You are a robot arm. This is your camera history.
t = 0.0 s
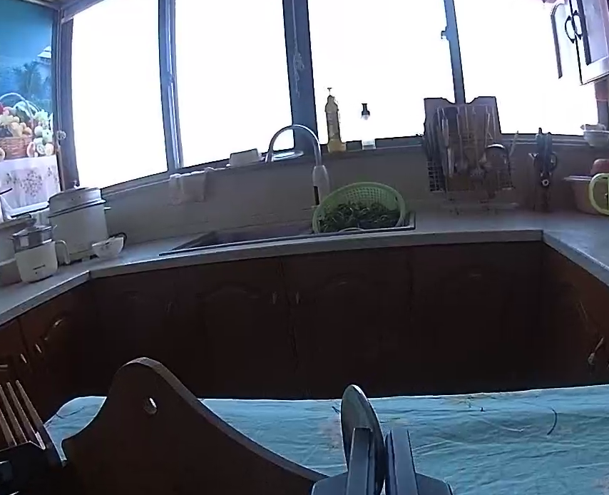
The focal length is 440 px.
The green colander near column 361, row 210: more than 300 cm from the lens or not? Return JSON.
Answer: {"value": false}
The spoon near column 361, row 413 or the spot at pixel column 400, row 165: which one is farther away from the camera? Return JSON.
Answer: {"value": "spot at pixel column 400, row 165"}
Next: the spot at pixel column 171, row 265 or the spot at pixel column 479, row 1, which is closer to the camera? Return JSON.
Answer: {"value": "spot at pixel column 171, row 265"}
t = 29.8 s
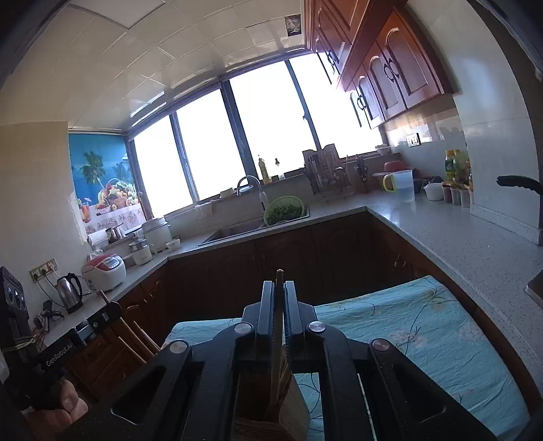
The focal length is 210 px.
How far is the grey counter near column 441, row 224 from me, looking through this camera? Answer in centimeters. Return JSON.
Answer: {"value_cm": 57}
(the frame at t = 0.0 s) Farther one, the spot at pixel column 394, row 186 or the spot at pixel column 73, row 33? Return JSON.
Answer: {"value": "spot at pixel column 73, row 33"}
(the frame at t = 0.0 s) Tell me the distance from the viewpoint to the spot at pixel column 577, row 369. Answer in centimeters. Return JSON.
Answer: {"value_cm": 77}
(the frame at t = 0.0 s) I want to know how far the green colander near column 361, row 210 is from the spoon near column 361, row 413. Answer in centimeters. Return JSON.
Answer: {"value_cm": 135}
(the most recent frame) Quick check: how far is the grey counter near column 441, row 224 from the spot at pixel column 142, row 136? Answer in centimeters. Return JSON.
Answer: {"value_cm": 278}
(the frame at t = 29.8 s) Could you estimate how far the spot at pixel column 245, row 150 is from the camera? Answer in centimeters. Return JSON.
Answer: {"value_cm": 183}
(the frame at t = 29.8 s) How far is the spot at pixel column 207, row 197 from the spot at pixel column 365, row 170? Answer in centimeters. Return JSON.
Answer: {"value_cm": 148}
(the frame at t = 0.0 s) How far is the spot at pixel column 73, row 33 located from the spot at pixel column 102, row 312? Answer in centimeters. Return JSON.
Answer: {"value_cm": 174}
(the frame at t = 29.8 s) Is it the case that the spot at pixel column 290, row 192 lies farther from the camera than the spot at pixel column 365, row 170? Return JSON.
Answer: {"value": true}
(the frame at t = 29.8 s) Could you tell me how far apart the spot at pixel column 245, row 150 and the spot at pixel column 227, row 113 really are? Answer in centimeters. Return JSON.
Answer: {"value_cm": 44}
